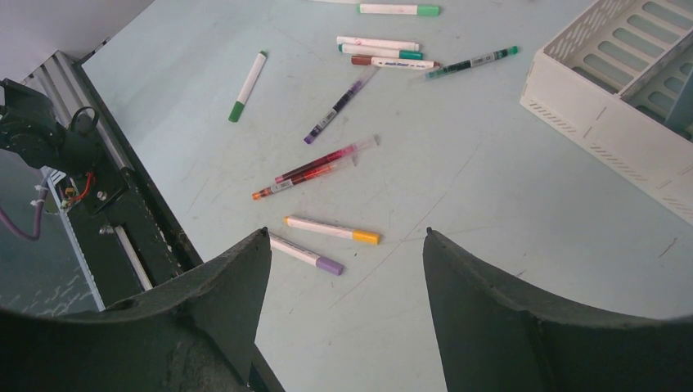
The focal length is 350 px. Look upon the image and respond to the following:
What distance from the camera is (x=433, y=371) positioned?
35.3 centimetres

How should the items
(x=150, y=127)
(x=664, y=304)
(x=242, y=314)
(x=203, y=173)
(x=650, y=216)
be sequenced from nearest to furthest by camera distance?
(x=242, y=314) → (x=664, y=304) → (x=650, y=216) → (x=203, y=173) → (x=150, y=127)

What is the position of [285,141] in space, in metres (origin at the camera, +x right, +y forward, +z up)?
(-0.084, 0.492, 0.076)

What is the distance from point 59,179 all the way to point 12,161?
0.13 m

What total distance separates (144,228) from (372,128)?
14.01 inches

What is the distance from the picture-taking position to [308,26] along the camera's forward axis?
551mm

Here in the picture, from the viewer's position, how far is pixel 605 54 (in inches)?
15.97

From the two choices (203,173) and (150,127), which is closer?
(203,173)

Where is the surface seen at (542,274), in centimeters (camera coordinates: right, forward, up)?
(20.0, 35.6, -8.0)

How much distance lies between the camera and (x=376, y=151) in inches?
17.72

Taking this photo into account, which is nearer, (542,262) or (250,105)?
(542,262)

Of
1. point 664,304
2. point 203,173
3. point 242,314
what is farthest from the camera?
point 203,173

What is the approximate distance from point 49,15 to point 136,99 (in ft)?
0.89

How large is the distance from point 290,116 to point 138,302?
0.45 meters

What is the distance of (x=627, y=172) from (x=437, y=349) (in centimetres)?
26.5

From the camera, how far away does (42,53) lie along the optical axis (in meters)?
0.70

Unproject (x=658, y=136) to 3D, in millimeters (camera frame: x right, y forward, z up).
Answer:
(264, 293, 51)

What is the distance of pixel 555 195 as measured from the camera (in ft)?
1.24

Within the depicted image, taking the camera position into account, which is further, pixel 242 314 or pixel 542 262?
pixel 542 262

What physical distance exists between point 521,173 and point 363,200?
0.18 meters

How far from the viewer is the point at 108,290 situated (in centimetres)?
48.7

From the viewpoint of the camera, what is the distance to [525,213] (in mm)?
379

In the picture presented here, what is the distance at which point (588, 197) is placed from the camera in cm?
36.7
